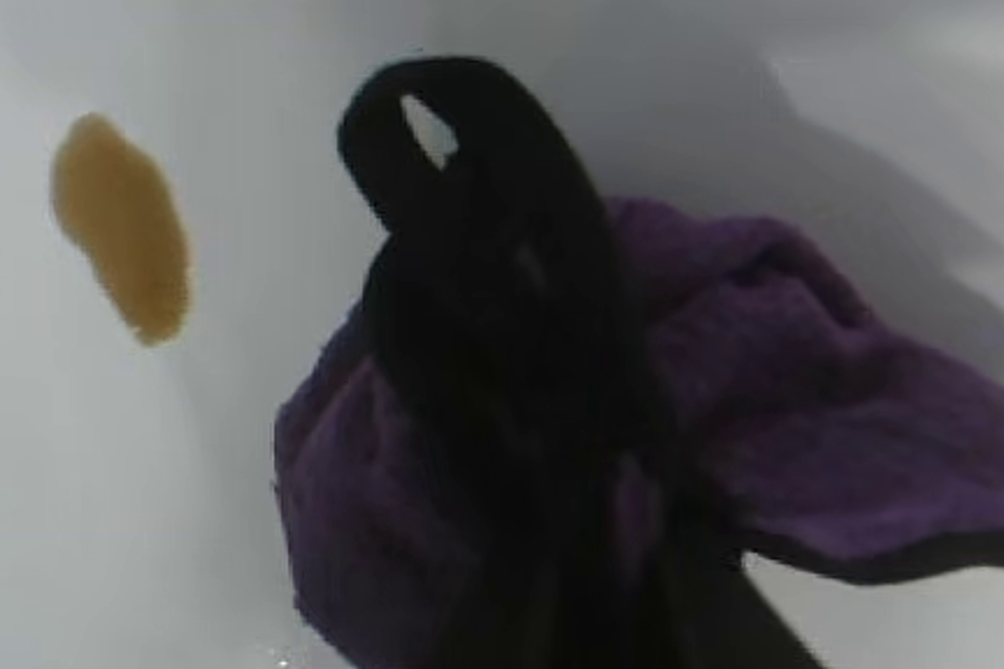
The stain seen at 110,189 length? Looks like 4.0 centimetres.
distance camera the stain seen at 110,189 Close to 22.8 centimetres.
